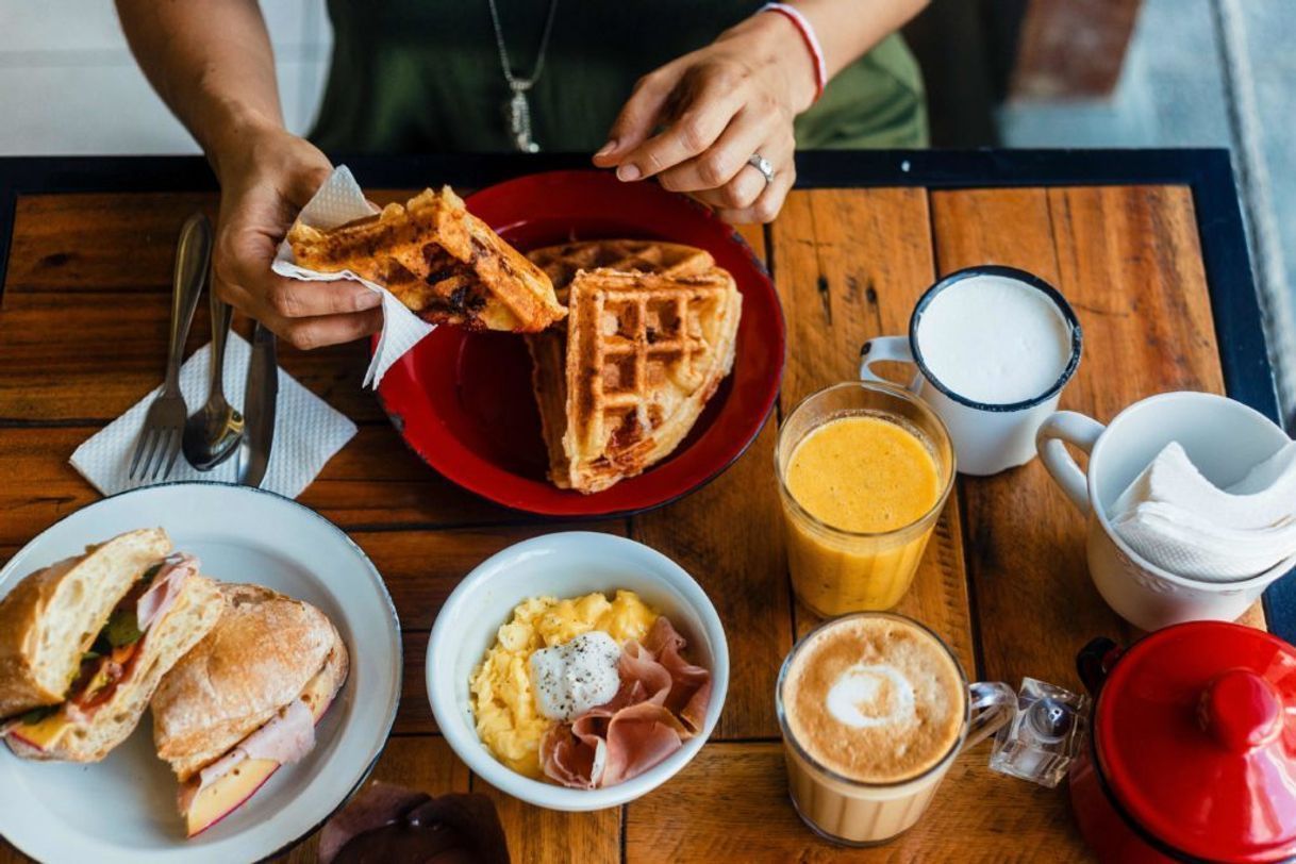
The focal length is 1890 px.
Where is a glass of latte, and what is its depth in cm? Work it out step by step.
Pixel: (876, 725)
Opposite edges: (814, 828), (931, 631)
Apparent size = sqrt((931 - 814)^2 + (828 - 631)^2) = 229 px
Physical size ≈ 11.5 cm
Depth = focal length * physical size / apparent size = 1890 * 11.5 / 229 = 94.9 cm
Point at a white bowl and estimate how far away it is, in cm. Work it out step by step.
Pixel: (564, 581)
Opposite edges: (429, 692), (703, 596)
Apparent size = sqrt((703 - 429)^2 + (692 - 596)^2) = 290 px
Physical size ≈ 15.6 cm
Depth = focal length * physical size / apparent size = 1890 * 15.6 / 290 = 101.7 cm
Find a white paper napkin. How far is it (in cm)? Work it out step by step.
Pixel: (288, 452)
Opposite edges: (78, 447), (350, 421)
Apparent size = sqrt((350 - 78)^2 + (447 - 421)^2) = 273 px
Physical size ≈ 16.0 cm
Depth = focal length * physical size / apparent size = 1890 * 16.0 / 273 = 110.8 cm
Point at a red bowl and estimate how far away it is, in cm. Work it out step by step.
Pixel: (495, 369)
Opposite edges: (414, 447), (752, 256)
Apparent size = sqrt((752 - 414)^2 + (447 - 256)^2) = 388 px
Physical size ≈ 23.1 cm
Depth = focal length * physical size / apparent size = 1890 * 23.1 / 388 = 112.5 cm
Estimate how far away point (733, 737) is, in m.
1.031
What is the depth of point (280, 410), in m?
1.115
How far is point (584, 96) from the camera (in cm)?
134.7
